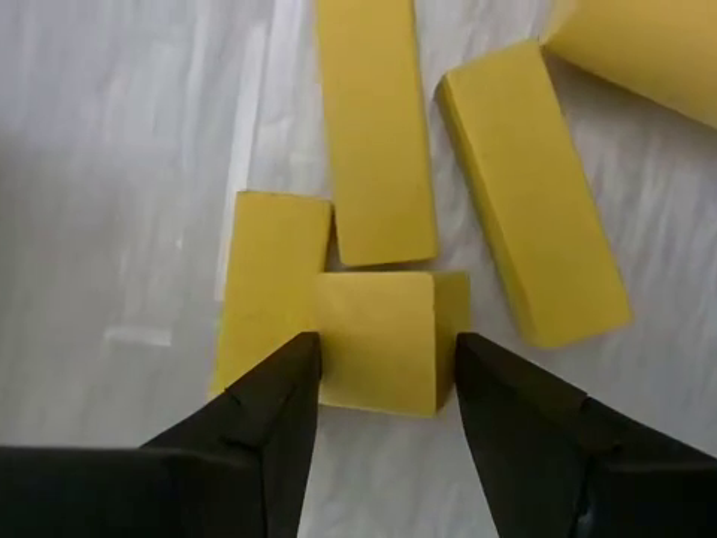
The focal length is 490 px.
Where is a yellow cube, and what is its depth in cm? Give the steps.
Location: (392, 316)
Edge pixels: (392, 272), (392, 413)
Size in pixels = 413 - 272 = 141 px
Real size ≈ 2.9 cm
Distance from the camera = focal length × real size / size in pixels = 490 × 2.9 / 141 = 10.1 cm
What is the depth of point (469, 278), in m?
0.130
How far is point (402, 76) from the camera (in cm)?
11.3
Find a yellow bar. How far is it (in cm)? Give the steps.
Location: (495, 94)
Edge pixels: (483, 58), (582, 338)
Size in pixels = √((582 - 483)² + (338 - 58)²) = 297 px
Real size ≈ 7.0 cm
Distance from the camera = focal length × real size / size in pixels = 490 × 7.0 / 297 = 11.5 cm
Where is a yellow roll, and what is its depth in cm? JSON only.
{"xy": [704, 54], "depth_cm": 10.5}
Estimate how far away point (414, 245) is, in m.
0.115
